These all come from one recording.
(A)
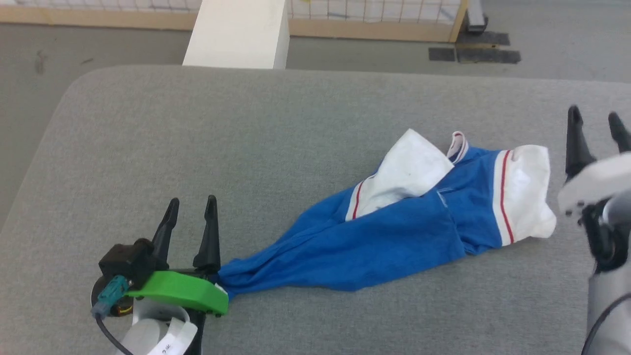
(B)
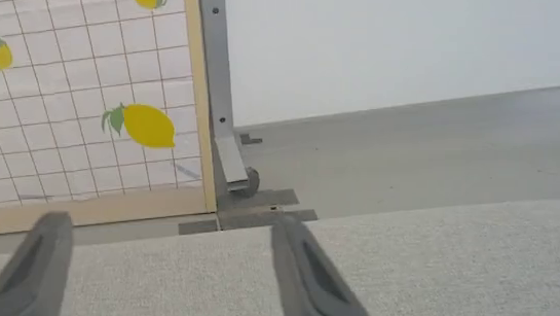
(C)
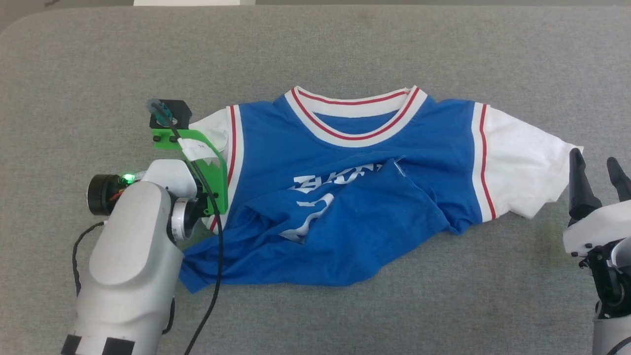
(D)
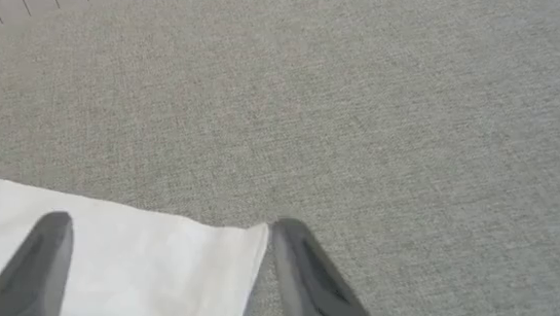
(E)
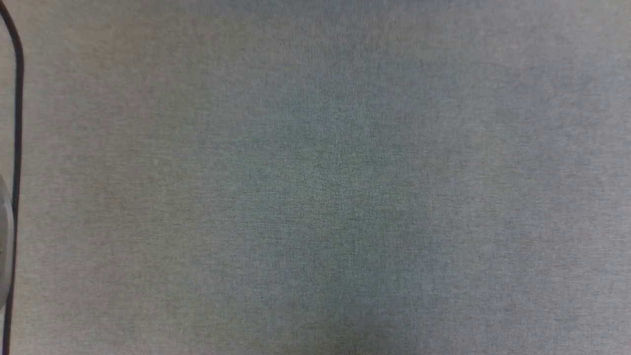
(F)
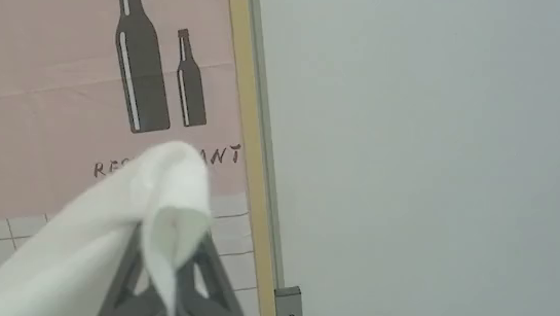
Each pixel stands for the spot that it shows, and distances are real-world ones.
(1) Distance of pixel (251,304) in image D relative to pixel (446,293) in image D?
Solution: About 5.7 centimeters.
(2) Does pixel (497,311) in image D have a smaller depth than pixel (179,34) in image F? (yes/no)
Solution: Yes.
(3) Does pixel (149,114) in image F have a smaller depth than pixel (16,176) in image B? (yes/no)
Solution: Yes.
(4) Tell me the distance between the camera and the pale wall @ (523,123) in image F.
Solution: About 80.5 centimeters.
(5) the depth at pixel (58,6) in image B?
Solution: About 68.9 centimeters.
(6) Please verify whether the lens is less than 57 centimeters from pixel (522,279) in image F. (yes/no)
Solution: No.
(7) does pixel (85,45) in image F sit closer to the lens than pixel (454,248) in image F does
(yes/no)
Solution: Yes.
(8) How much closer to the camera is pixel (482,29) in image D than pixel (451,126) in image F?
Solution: 54.6 centimeters.
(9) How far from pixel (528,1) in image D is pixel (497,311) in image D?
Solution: About 15.8 centimeters.
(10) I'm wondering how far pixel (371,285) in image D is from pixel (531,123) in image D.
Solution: About 9.2 centimeters.
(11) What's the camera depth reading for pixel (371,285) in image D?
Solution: About 16.3 centimeters.
